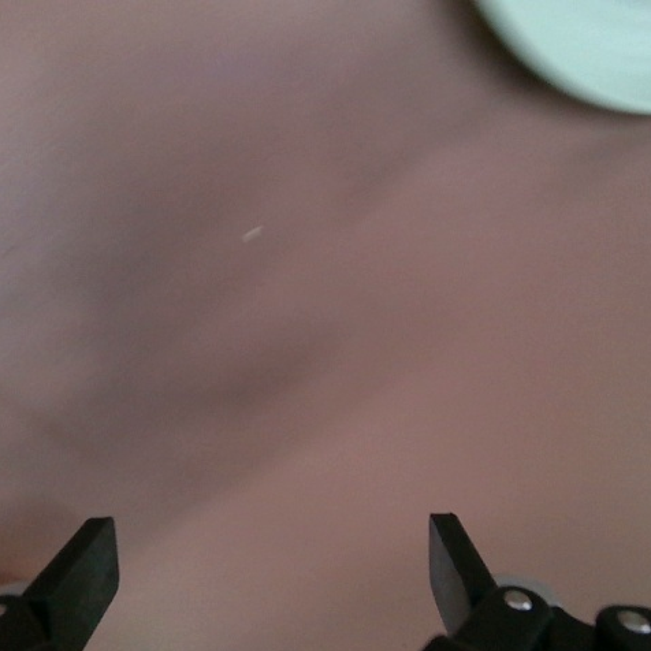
**Question:** Need to align with the pale green plate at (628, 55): what's my horizontal and vertical correction?
**Answer:** Needs 144 mm right and 166 mm up to point at the pale green plate.

**Question:** So how far away from us is the pale green plate in this picture?
**Answer:** Its depth is about 217 mm.

